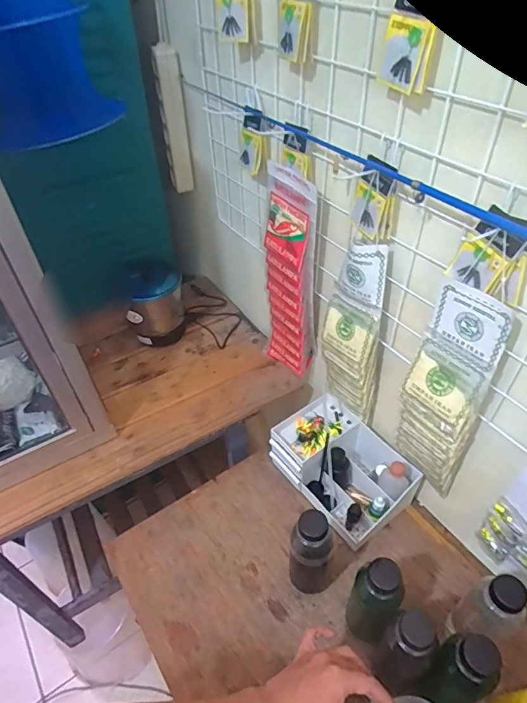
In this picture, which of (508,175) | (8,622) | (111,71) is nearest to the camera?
(508,175)

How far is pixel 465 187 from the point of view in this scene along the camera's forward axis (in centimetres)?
49.4

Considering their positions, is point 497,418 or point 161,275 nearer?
point 497,418

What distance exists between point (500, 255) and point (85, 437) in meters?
0.685

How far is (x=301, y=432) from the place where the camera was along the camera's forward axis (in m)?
0.830

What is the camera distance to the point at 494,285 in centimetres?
47.9

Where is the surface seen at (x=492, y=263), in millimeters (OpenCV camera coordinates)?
(235, -91, 467)

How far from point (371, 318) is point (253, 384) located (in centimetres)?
33.6

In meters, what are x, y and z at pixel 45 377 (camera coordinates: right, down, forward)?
(-0.327, 0.039, 0.684)

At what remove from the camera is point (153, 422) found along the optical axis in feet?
2.823

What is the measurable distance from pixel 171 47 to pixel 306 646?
950 millimetres

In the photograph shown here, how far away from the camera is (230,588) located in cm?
72.4

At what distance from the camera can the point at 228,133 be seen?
2.635ft

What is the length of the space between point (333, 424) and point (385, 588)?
32.0 cm

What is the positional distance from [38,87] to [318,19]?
408mm

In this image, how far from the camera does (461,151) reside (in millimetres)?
475

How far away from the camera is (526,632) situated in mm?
671

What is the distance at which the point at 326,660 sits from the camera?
19.18 inches

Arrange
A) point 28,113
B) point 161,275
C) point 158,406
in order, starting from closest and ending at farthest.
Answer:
point 28,113 < point 158,406 < point 161,275

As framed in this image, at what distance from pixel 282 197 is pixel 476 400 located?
40.4 centimetres

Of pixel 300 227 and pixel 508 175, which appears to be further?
pixel 300 227

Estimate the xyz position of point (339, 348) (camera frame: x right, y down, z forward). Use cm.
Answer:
(11.9, -0.5, 71.4)

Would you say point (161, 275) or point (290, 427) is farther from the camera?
point (161, 275)
